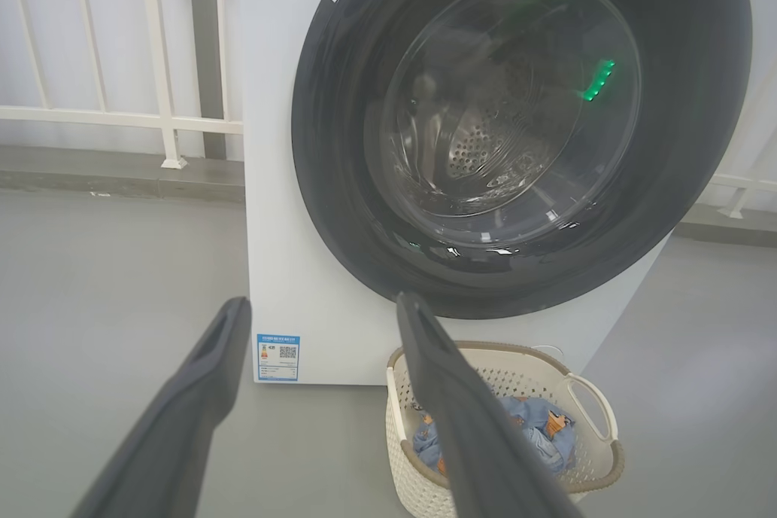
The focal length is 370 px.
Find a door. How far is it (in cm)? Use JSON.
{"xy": [341, 202], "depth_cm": 43.8}
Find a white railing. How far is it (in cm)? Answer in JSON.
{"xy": [42, 112], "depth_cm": 121.9}
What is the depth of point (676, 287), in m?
1.098
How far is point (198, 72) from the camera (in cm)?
122.5
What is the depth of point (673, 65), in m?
0.367
